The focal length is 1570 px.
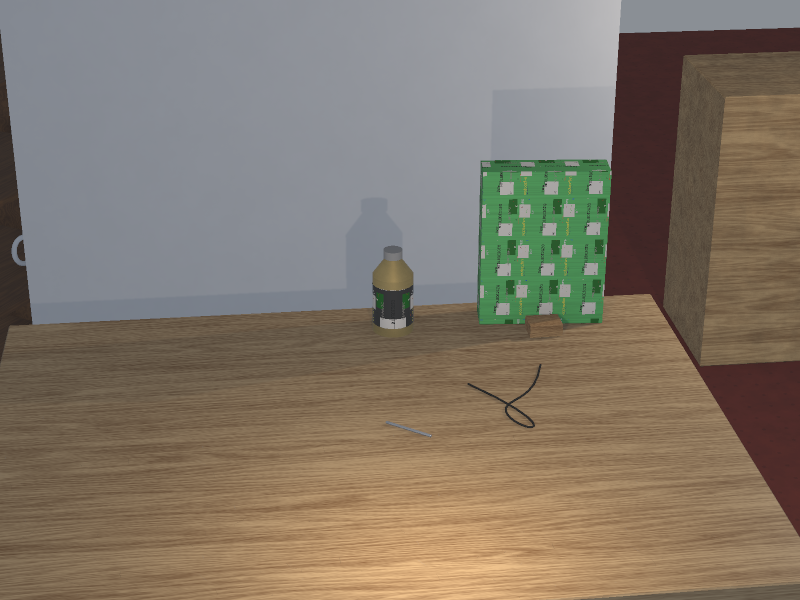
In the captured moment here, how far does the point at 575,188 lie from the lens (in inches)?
95.21

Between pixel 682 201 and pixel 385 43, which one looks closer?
pixel 385 43

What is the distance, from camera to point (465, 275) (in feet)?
9.674

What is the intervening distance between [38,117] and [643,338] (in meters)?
1.105

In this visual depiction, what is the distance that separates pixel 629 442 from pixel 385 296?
475mm

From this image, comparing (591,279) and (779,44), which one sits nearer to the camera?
(591,279)

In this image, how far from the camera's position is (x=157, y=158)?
278.0 cm

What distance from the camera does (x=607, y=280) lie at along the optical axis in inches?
180.99

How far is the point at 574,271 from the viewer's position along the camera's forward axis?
2.478m

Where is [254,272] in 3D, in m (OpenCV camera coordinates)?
(-0.268, -0.051, 2.895)

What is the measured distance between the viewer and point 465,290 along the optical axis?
2.962 metres

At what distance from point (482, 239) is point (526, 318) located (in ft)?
0.484

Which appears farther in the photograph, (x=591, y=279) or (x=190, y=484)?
(x=591, y=279)

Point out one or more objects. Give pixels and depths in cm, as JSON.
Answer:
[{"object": "box", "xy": [542, 239], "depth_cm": 245.3}, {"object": "block", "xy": [543, 325], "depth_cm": 246.4}]

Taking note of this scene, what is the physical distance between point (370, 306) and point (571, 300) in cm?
55.9

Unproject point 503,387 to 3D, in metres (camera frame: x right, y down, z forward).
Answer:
(0.153, 0.129, 2.324)

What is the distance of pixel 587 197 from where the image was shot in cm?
242.5

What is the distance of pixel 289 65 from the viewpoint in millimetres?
2736
